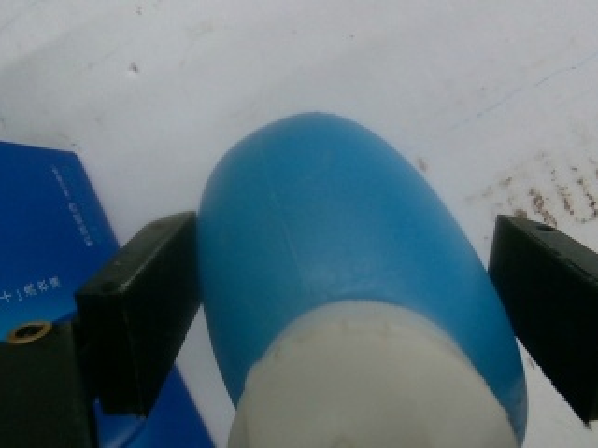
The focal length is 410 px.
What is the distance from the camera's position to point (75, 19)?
0.786ft

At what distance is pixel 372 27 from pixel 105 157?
0.172m

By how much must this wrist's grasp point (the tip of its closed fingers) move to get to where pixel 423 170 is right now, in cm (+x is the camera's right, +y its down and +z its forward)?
(5.7, -3.7, 10.8)

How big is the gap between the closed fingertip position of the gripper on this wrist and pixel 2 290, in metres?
0.139

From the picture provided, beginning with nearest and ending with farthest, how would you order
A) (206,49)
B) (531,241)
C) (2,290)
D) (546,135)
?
1. (531,241)
2. (2,290)
3. (546,135)
4. (206,49)

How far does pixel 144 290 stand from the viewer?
0.075 meters

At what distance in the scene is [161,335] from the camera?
0.264 ft

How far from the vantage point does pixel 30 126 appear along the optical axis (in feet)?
0.820

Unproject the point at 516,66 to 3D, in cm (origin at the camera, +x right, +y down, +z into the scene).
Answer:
(11.4, -8.3, 21.0)

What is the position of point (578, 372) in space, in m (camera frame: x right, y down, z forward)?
(0.052, 0.028, 0.074)

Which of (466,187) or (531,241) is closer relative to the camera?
(531,241)

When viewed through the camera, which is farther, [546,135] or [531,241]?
[546,135]

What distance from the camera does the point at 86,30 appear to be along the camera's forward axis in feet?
0.785

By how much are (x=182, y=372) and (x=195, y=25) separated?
207 millimetres

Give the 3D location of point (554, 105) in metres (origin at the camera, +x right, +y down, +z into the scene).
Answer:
(0.134, -0.062, 0.209)

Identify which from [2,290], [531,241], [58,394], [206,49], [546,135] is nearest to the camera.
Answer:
[58,394]

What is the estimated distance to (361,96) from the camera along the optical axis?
0.222 m

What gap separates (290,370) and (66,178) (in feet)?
0.761

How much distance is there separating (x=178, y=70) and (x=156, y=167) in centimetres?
5.8

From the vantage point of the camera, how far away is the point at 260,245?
2.32 inches

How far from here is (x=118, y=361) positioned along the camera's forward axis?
0.071 m

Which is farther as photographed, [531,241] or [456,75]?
[456,75]

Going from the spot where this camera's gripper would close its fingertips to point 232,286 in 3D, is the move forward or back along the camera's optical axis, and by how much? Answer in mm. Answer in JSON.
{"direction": "back", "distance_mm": 53}

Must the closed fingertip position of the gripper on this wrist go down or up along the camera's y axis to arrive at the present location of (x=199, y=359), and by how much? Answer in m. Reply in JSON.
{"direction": "down", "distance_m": 0.076}

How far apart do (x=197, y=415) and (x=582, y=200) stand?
253mm

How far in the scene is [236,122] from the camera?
23.3 centimetres

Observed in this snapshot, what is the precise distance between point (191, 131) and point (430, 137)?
135 millimetres
